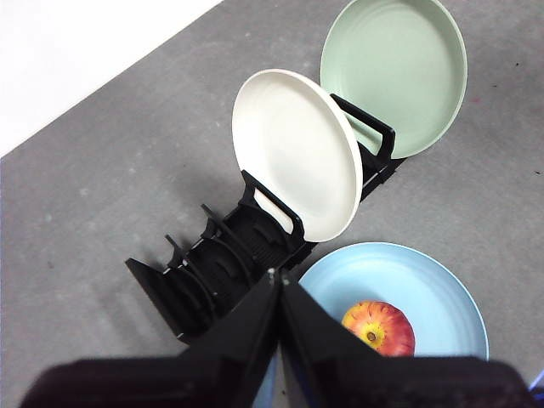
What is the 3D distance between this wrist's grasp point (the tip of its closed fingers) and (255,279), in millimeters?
327

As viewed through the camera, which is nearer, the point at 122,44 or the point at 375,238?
the point at 375,238

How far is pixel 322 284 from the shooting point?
0.454 meters

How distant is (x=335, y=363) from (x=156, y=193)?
1.847 feet

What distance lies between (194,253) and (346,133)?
0.255 metres

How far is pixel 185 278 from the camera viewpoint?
0.482 meters

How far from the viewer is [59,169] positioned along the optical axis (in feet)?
2.146

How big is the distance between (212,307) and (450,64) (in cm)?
38.2

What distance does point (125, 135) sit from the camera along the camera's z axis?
0.664 m

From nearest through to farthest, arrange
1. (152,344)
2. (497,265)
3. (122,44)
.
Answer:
(497,265) < (152,344) < (122,44)

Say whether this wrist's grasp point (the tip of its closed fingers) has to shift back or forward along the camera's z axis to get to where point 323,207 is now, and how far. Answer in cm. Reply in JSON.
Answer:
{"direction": "forward", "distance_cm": 31.6}

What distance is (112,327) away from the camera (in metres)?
0.489

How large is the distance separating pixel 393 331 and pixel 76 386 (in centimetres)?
34.1

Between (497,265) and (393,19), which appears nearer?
(497,265)

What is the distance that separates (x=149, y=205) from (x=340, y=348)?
539 mm

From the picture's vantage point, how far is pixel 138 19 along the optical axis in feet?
2.381

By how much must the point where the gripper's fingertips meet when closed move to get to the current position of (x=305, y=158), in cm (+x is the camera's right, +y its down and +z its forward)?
(3.2, -8.0, 31.4)

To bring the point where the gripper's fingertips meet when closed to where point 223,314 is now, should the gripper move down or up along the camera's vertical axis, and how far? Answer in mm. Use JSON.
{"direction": "down", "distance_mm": 99}

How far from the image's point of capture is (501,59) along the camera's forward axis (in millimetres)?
577

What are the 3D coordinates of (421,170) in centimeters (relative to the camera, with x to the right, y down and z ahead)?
(18.9, -4.5, 51.4)

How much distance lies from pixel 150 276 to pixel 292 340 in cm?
38.4

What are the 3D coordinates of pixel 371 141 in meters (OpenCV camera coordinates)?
(0.126, -0.085, 0.522)

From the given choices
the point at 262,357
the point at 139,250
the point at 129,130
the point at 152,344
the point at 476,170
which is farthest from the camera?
the point at 129,130

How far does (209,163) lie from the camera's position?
59.6 cm

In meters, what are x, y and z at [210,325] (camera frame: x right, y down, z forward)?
(-0.078, 0.138, 0.441)

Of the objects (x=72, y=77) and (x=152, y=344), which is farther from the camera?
(x=72, y=77)

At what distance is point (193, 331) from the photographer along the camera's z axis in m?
0.411
